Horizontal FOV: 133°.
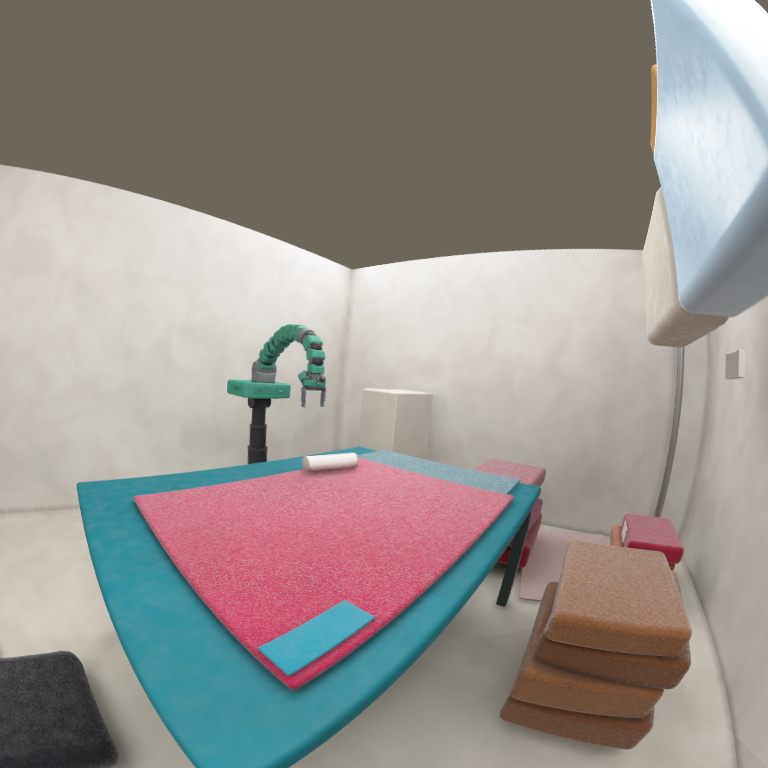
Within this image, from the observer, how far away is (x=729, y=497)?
44.52 inches

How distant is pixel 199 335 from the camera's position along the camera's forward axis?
2.515 metres

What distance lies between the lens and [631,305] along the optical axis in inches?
85.85

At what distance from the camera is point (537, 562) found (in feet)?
6.208

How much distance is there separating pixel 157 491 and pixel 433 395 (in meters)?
2.687

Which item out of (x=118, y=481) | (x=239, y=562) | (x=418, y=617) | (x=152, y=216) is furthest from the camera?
(x=152, y=216)

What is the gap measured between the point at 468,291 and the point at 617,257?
1.488 meters

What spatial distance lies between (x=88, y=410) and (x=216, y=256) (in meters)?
1.693

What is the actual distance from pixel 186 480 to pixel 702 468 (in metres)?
3.357

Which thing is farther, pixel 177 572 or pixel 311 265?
pixel 311 265

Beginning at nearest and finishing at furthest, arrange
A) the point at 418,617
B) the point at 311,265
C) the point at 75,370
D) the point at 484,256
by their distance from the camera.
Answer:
the point at 418,617, the point at 75,370, the point at 484,256, the point at 311,265

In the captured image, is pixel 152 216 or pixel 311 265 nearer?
pixel 152 216

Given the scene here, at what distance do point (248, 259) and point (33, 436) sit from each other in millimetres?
2434

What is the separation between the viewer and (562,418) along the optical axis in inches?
100.00

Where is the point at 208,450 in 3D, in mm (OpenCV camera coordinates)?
(-1585, 601, 2661)

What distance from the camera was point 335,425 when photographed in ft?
13.172

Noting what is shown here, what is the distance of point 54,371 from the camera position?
59.64 inches

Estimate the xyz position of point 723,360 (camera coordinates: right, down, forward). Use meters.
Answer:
(2.452, -0.170, 1.481)

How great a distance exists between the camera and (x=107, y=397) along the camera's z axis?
1.888 m

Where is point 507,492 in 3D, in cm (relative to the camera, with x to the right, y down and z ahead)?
(55.4, 48.6, 135.9)

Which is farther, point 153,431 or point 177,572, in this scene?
point 153,431

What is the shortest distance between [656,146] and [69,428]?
11.927 feet

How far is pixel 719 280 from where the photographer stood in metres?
0.491
